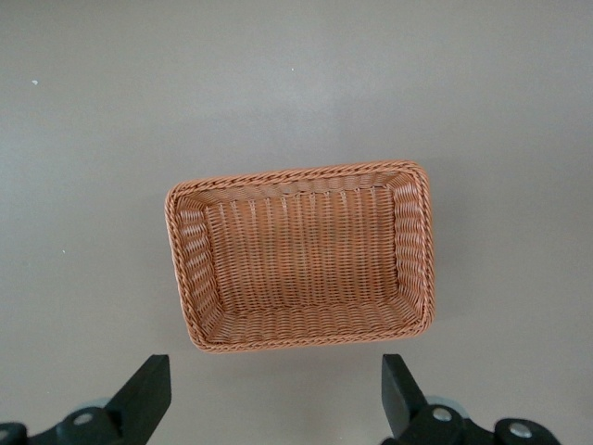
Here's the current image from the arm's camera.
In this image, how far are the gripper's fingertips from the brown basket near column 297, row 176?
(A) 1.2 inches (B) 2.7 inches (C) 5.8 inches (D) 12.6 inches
D
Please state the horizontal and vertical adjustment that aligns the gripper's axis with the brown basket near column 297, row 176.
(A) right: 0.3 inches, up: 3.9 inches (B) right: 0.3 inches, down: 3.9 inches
A
